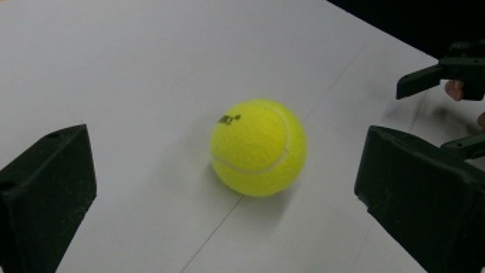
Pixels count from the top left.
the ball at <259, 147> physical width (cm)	6.2
